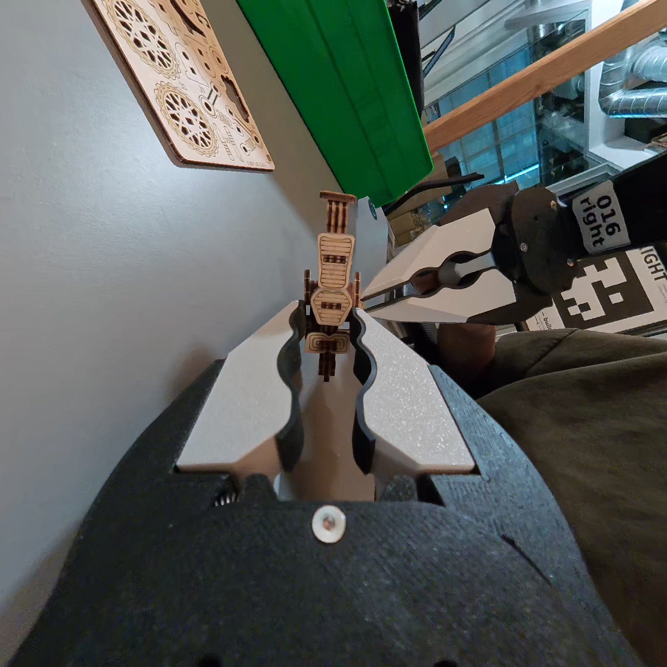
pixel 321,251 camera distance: 11.7 cm
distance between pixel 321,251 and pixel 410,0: 154.9 cm
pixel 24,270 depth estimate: 7.6 cm
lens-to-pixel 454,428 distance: 7.2 cm
